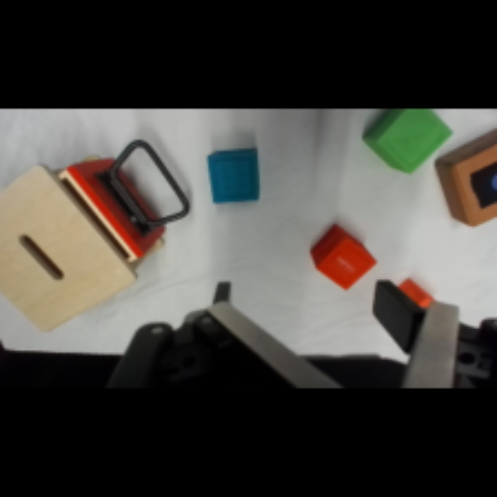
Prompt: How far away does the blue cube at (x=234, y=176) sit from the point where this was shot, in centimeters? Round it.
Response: It's about 31 centimeters away.

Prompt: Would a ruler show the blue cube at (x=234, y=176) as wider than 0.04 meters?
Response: Yes.

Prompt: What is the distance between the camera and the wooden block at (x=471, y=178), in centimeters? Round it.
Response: Around 31 centimeters.

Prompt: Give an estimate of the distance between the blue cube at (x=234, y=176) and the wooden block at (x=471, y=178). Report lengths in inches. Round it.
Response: They're about 11 inches apart.

